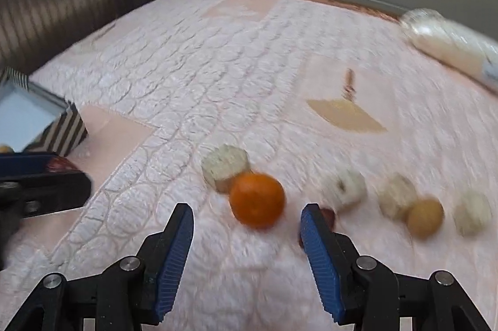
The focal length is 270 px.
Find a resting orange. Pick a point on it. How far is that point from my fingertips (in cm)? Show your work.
Where the fingertips would meet: at (244, 217), depth ≈ 12.9 cm
Resting orange: at (256, 198), depth ≈ 14.3 cm
Ahead = object depth - fingertip depth = 14.3 - 12.9 = 1.4 cm
Right of the fingertips ≈ 0.7 cm
Down from the fingertips ≈ -0.7 cm
Straight-line distance = √(ahead² + right² + down²) = √(1.4² + 0.7² + (-0.7)²) = 1.7 cm
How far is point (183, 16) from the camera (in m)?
0.41
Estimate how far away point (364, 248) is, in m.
0.14
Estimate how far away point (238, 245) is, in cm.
15.0
